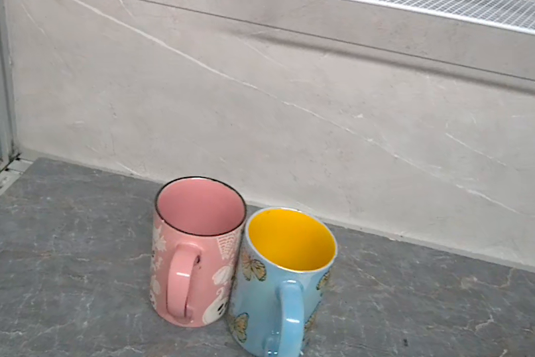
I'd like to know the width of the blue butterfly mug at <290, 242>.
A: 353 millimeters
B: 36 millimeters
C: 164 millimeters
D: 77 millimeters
D
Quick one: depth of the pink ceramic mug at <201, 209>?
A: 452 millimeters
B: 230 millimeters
A
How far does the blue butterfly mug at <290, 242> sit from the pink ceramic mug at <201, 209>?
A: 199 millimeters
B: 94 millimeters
B
